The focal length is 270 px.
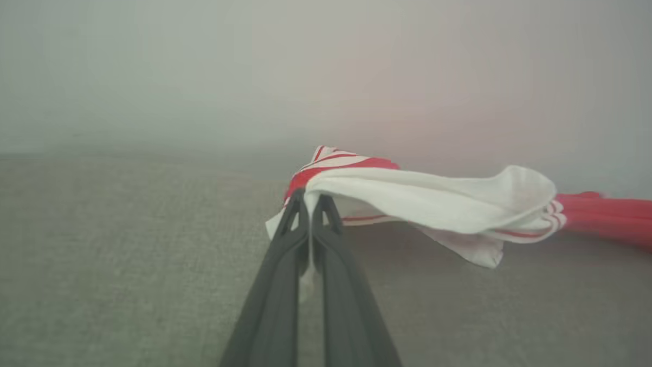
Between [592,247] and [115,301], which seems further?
[592,247]

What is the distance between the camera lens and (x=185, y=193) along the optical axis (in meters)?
0.202

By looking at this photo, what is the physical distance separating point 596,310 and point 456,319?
0.127 m

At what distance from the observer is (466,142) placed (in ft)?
1.223

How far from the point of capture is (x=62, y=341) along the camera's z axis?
11.6 centimetres

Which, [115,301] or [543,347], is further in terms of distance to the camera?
[543,347]

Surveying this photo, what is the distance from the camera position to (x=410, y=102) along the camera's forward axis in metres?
0.334

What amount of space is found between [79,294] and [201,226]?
0.072 meters

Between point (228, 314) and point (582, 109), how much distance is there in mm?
464

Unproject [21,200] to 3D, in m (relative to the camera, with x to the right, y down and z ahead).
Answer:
(-0.207, 0.012, 0.166)

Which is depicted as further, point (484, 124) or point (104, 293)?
point (484, 124)

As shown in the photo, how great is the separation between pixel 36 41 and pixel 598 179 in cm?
80.9

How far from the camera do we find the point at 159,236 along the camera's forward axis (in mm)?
169

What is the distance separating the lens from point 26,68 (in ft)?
0.997

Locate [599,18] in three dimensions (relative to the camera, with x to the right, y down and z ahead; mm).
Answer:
(293, -176, 265)

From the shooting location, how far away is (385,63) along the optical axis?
0.304m

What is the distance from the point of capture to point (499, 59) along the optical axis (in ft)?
0.979

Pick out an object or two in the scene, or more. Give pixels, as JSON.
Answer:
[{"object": "white sleeve", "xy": [435, 200]}]
